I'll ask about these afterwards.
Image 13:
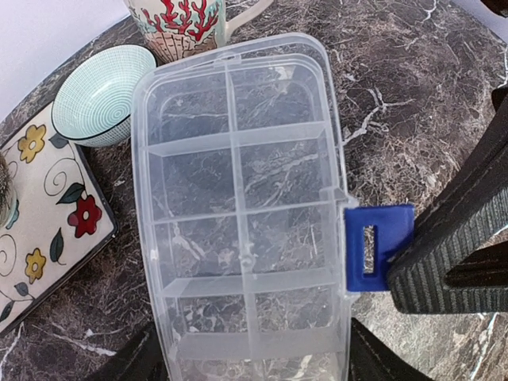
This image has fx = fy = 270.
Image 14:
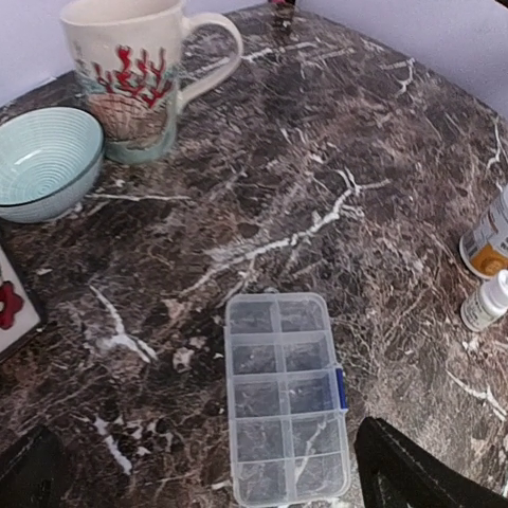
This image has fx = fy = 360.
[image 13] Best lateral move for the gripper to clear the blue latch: left.
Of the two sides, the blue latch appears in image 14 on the right.
